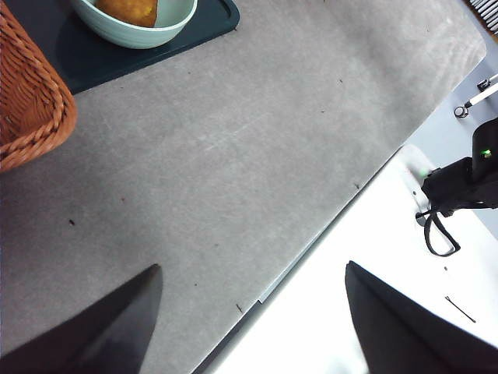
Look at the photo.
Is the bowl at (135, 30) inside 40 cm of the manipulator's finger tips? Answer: yes
